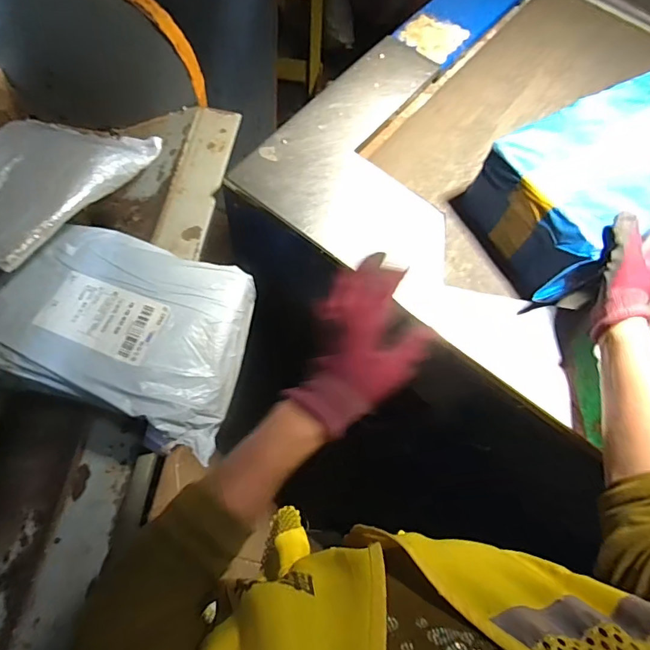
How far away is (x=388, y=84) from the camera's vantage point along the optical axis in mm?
725

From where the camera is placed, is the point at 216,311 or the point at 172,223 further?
the point at 172,223

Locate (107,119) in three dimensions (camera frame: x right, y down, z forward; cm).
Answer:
(-38.9, -36.6, 80.4)

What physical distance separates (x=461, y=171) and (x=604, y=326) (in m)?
0.325

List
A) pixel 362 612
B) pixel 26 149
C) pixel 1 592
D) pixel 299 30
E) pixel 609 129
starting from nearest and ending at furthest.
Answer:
pixel 362 612 < pixel 1 592 < pixel 26 149 < pixel 609 129 < pixel 299 30

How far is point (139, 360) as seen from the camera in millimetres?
466

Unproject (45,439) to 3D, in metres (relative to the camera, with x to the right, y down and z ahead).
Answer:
(-0.340, 0.138, 0.536)

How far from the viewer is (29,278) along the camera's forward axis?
488 mm

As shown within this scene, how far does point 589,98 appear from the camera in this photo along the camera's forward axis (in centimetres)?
62.3

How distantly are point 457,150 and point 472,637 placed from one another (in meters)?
0.662

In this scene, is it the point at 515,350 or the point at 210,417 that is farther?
the point at 515,350

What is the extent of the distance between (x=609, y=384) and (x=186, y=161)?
0.616m

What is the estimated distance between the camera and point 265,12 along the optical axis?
140.3 centimetres

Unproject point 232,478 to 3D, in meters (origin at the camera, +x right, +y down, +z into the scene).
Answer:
(-0.075, 0.122, 0.361)

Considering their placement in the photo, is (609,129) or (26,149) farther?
(609,129)

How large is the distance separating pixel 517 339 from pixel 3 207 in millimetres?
626

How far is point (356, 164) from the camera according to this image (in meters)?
0.665

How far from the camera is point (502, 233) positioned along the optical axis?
64.3 centimetres

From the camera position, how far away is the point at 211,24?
4.438 feet

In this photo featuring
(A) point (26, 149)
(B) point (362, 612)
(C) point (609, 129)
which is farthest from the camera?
(C) point (609, 129)

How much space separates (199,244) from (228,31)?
3.561ft

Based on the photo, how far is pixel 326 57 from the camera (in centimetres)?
167.7

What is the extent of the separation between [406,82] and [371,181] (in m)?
0.192
